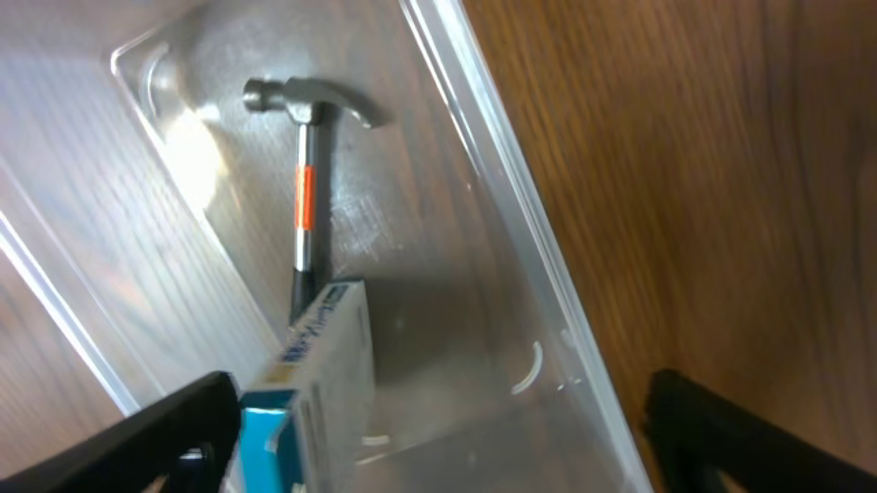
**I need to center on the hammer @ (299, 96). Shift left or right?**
Confirmed: left.

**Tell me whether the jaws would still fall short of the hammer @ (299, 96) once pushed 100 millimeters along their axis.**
Yes

